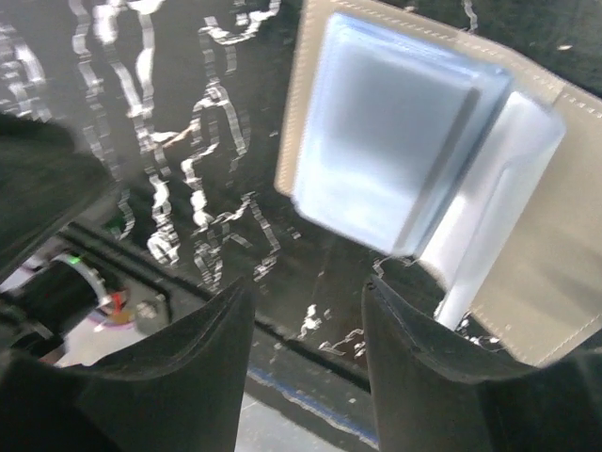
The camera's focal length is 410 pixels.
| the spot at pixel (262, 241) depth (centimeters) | 27 |
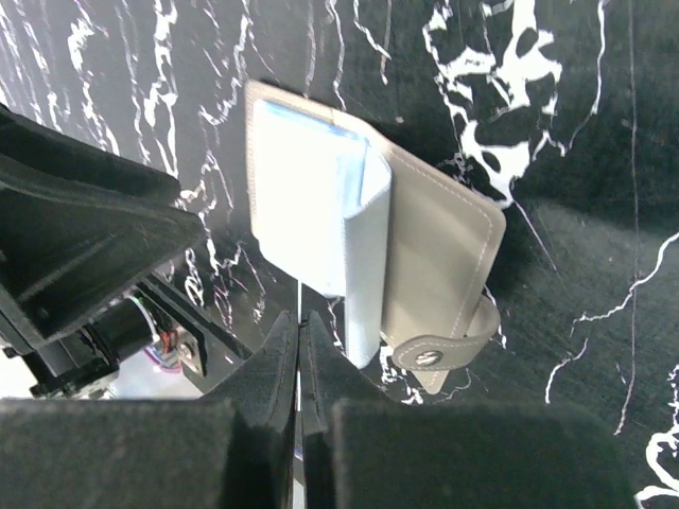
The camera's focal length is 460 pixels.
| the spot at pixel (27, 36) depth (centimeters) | 42 |
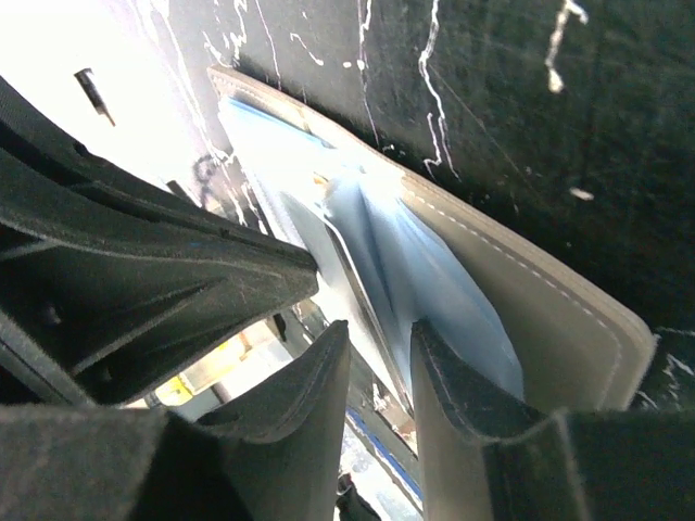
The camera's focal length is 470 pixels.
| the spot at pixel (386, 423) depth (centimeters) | 31 |
